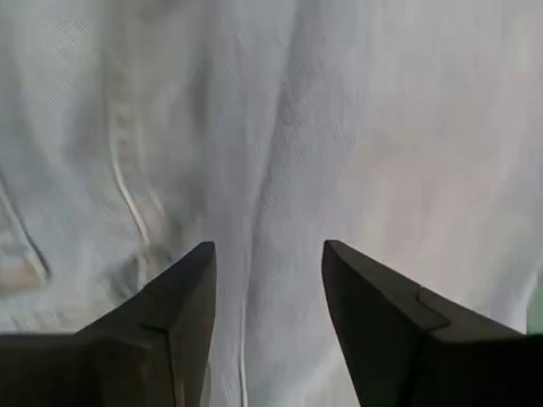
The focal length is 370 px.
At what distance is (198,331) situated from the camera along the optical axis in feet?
0.25

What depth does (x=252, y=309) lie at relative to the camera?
0.487ft

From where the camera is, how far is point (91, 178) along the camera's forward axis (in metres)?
0.12

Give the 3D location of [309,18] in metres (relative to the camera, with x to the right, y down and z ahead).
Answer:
(0.013, -0.064, 0.130)

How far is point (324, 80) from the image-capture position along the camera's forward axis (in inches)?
5.49

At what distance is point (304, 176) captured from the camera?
0.15 m

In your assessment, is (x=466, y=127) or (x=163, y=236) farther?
(x=466, y=127)

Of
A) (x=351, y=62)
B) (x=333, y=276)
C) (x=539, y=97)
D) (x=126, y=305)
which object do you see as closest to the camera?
(x=126, y=305)

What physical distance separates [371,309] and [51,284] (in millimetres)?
105

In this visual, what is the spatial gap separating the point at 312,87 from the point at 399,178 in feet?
0.21

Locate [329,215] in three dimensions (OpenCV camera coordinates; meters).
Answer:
(0.024, 0.005, 0.158)

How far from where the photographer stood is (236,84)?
11.9 cm

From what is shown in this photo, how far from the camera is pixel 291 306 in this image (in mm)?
156

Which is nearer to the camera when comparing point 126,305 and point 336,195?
point 126,305

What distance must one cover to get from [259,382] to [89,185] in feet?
0.35

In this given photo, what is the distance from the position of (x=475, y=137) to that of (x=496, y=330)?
5.91 inches

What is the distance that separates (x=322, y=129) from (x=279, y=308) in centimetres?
7.4

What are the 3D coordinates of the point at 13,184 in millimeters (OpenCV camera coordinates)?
(-80, -6, 105)

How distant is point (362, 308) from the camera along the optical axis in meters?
0.09

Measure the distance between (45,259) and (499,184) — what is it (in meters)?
0.22

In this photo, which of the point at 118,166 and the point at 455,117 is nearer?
the point at 118,166

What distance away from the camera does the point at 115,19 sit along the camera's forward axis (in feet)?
0.34

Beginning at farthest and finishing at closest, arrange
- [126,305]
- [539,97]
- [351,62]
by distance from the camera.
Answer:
[539,97] > [351,62] > [126,305]
